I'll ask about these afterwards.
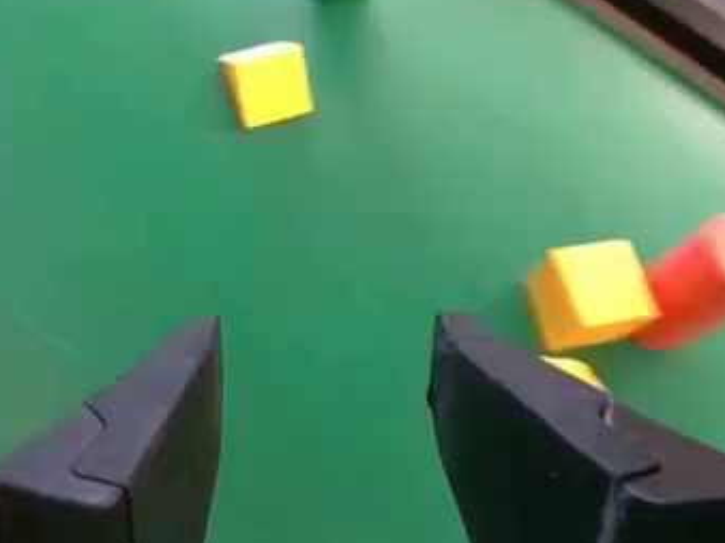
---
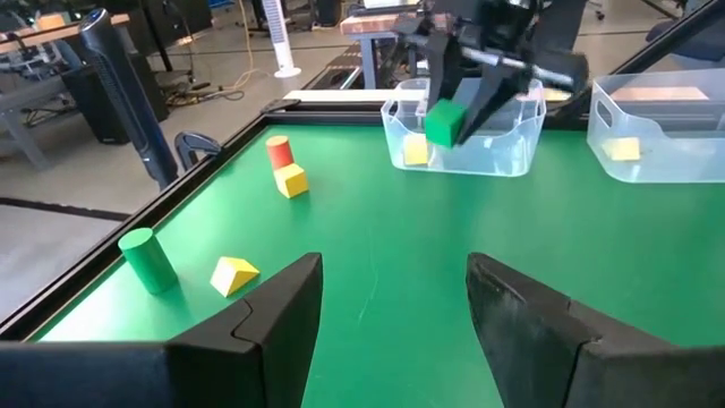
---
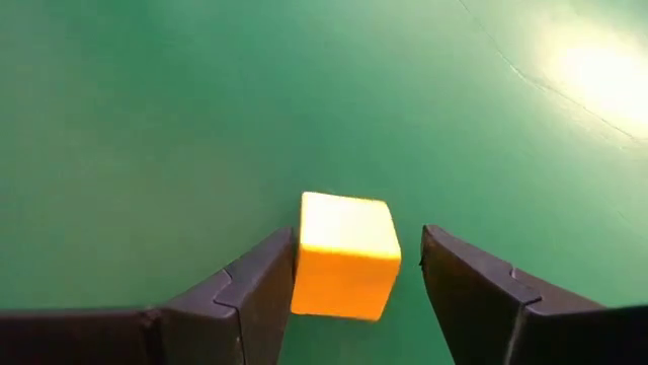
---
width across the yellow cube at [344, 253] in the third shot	29 millimetres
